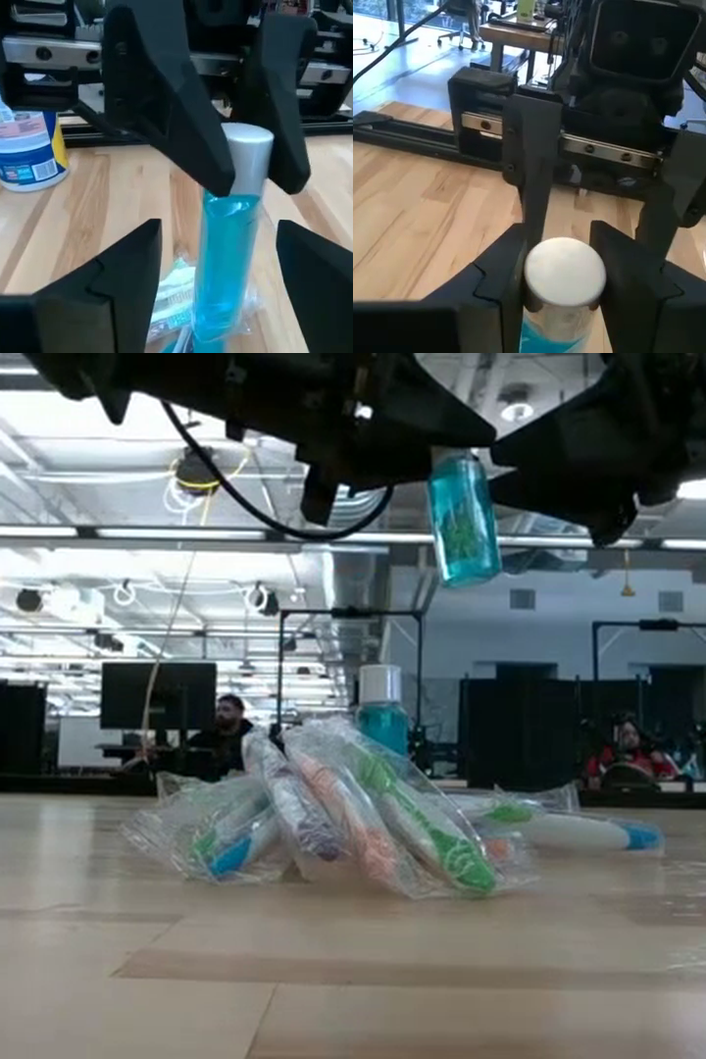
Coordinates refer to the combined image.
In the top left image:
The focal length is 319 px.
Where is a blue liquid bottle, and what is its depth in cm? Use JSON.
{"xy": [228, 246], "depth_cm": 11.5}
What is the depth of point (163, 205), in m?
0.457
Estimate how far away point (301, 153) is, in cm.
10.4
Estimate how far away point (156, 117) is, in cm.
12.7
